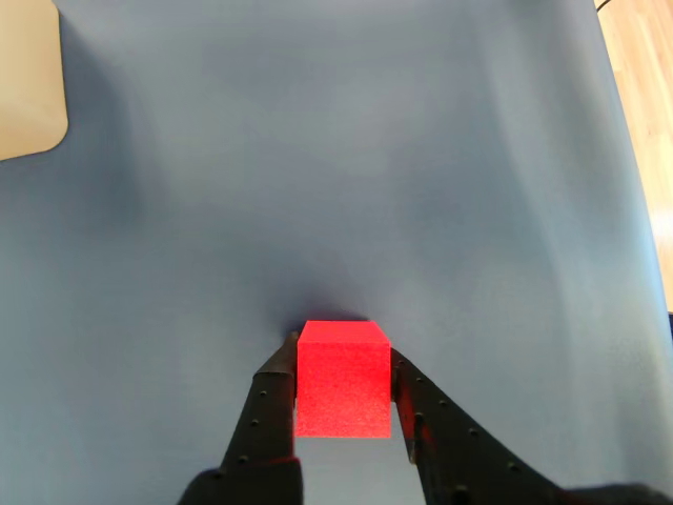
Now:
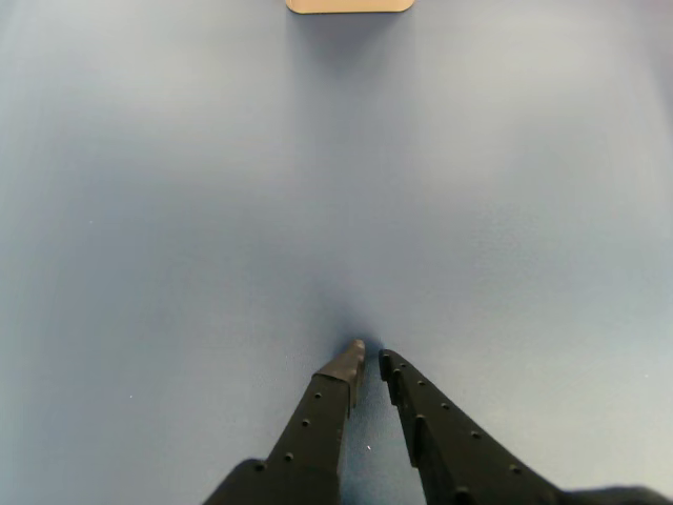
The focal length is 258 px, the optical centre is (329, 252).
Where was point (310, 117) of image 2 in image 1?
[54, 383]
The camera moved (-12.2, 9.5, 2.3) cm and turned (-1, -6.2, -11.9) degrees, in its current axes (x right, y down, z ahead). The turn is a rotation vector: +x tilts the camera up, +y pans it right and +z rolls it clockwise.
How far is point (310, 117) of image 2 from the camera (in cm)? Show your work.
In image 1: (54, 383)
Lens distortion: small
With the camera's turn undone = (54, 383) rotated by (1, 6.2, 11.9) degrees = (91, 314)
Disparity in x = 91 − 310 = -219 px
Pixels from centre = 91 − 329 = -238 px
Depth = (focal length × move right − pixels from centre × move ahead) / disparity = (258 × (-12.2) − (-238) × 2.3) / (-219) = (-3147.6 − (-547.4)) / (-219) = -2600.2 / (-219) = 11.9 cm
